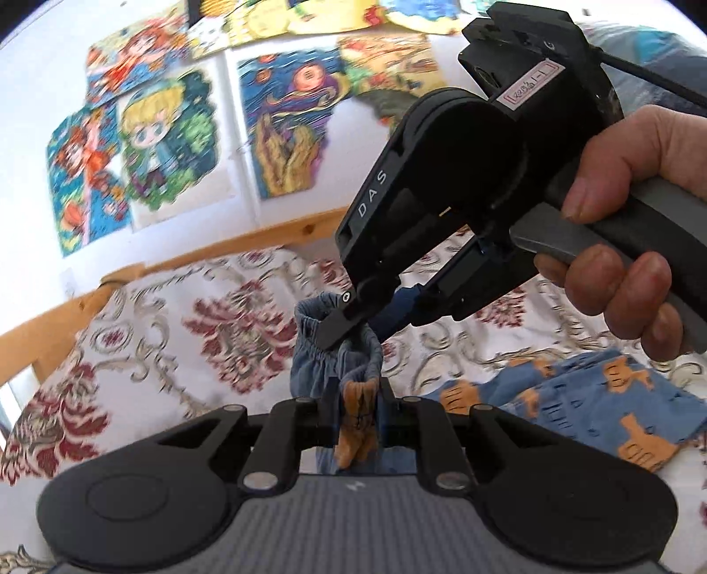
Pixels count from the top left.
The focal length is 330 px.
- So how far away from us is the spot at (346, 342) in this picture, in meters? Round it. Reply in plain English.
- The distance from the camera to the spot at (346, 342) is 0.17 meters.
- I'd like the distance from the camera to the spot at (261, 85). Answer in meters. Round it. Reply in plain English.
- Looking through the camera, the spot at (261, 85) is about 0.63 meters away.
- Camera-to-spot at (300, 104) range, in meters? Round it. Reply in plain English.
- The spot at (300, 104) lies at roughly 0.66 meters from the camera.
